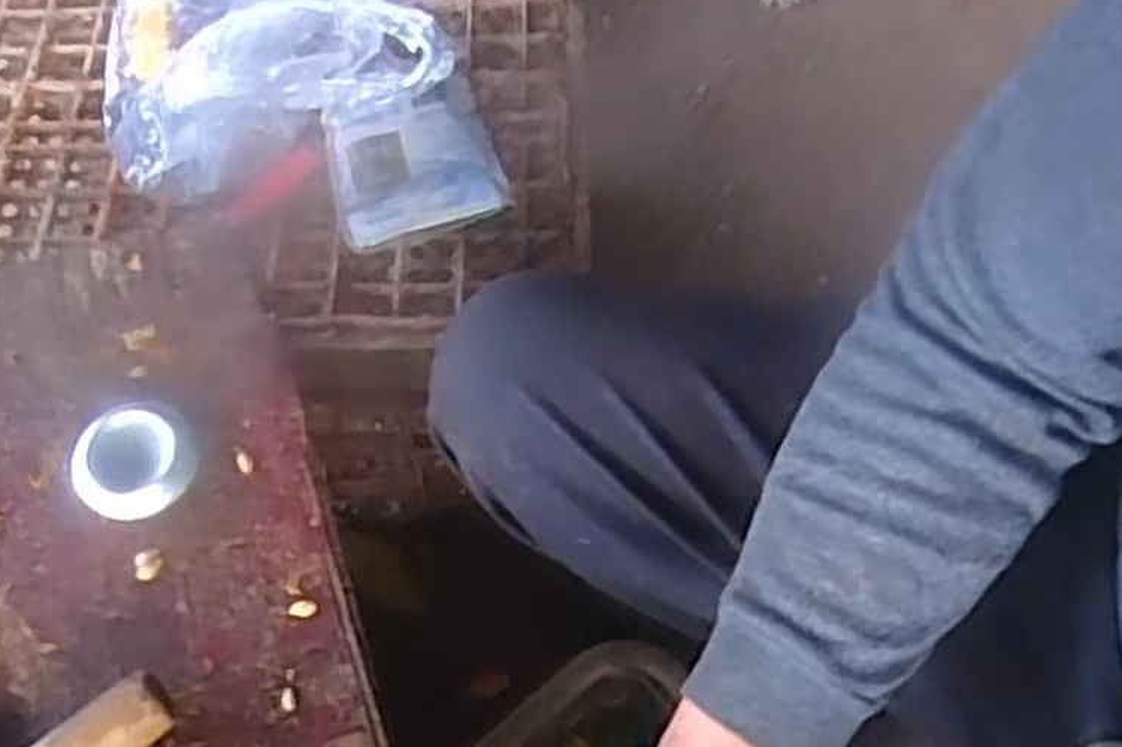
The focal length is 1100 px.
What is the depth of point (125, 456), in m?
0.560
